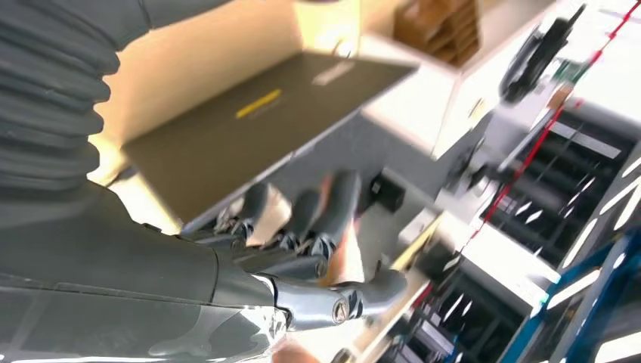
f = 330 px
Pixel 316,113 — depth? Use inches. Around 15 in.
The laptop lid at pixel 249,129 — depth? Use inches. Around 15 in.
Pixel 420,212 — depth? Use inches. Around 110 in.
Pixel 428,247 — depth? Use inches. Around 111 in.
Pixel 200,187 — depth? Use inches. Around 12 in.
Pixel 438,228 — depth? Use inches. Around 110 in.
